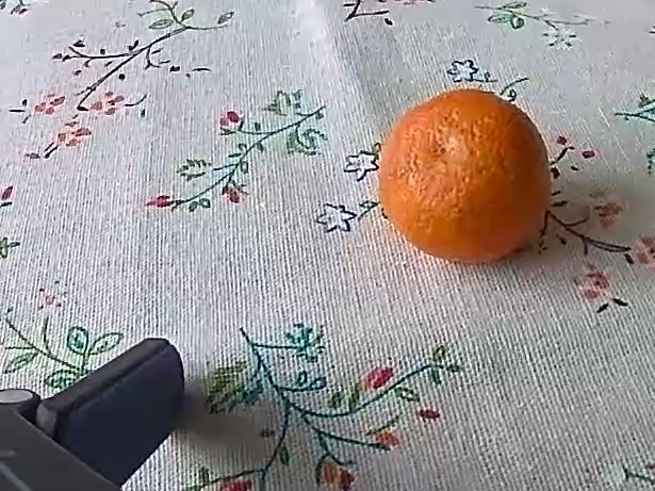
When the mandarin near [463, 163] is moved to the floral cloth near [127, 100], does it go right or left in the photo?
Left

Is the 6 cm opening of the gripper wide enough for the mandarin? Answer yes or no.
Yes

